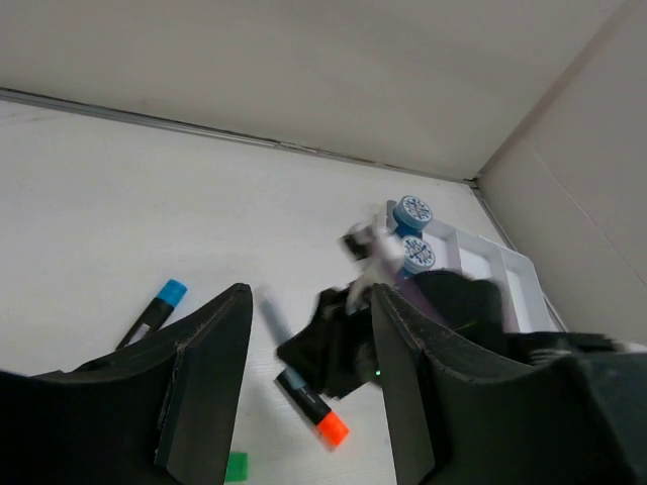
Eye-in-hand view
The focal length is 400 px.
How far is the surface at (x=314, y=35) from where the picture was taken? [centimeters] About 63.5cm.
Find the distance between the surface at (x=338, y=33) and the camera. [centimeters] About 64.2cm.
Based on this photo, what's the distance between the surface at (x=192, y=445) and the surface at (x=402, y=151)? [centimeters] About 87.6cm.
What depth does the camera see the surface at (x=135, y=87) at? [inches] About 24.6in.
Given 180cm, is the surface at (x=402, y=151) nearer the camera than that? Yep.
